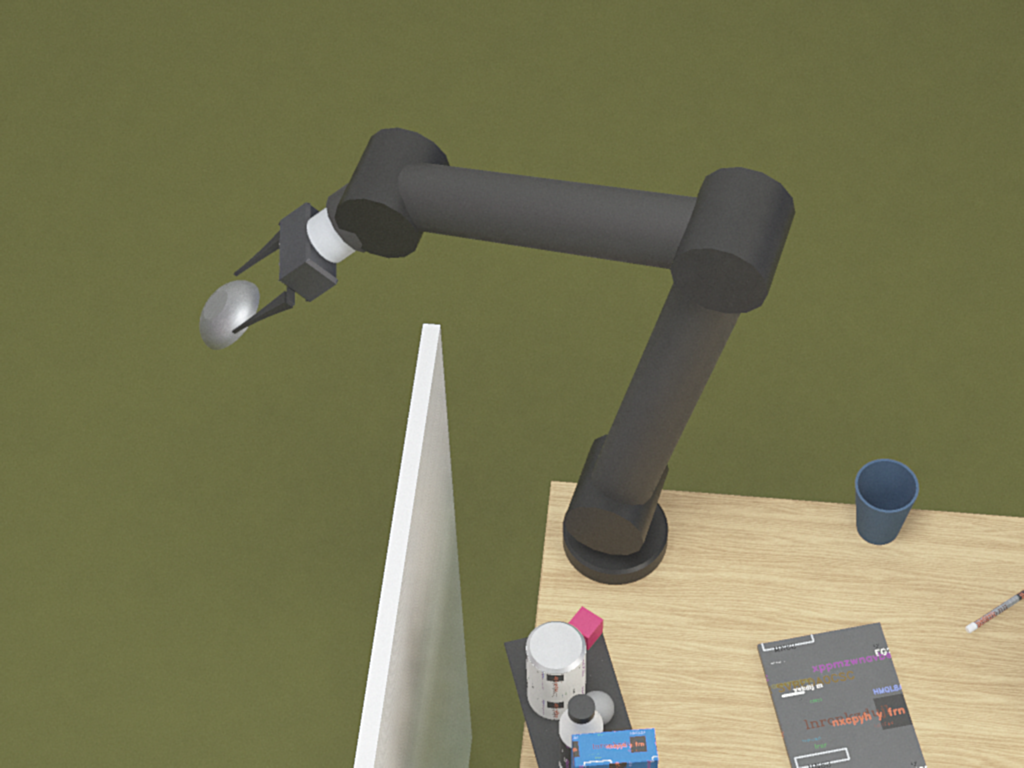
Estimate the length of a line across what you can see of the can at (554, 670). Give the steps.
Physical size ≈ 6.3 cm
Endpoints: (527, 670), (584, 670)
Size in pixels = 584 - 527 = 57 px
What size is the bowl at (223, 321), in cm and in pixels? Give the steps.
Physical size ≈ 9.1 cm
Endpoints: (209, 346), (246, 281)
Size in pixels = √((246 - 209)² + (346 - 281)²) = 75 px
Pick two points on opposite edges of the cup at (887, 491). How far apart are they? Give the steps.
Physical size ≈ 10.9 cm
Endpoints: (887, 459), (887, 543)
Size in pixels = 543 - 459 = 84 px
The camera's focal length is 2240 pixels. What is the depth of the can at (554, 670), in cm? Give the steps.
Distance = focal length · physical size / size in pixels = 2240 · 6.3 / 57 = 247.6 cm
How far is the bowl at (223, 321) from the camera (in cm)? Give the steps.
Distance = focal length · physical size / size in pixels = 2240 · 9.1 / 75 = 271.8 cm
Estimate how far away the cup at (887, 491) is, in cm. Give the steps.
Distance = focal length · physical size / size in pixels = 2240 · 10.9 / 84 = 290.7 cm
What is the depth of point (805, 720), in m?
2.718
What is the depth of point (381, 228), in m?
2.566
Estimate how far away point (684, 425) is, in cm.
259.3
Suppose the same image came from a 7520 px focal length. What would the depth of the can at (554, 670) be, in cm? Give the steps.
Distance = focal length · physical size / size in pixels = 7520 · 6.3 / 57 = 831.2 cm
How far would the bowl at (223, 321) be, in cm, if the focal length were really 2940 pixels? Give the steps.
Distance = focal length · physical size / size in pixels = 2940 · 9.1 / 75 = 356.7 cm
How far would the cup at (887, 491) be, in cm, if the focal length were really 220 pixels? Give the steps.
Distance = focal length · physical size / size in pixels = 220 · 10.9 / 84 = 28.5 cm
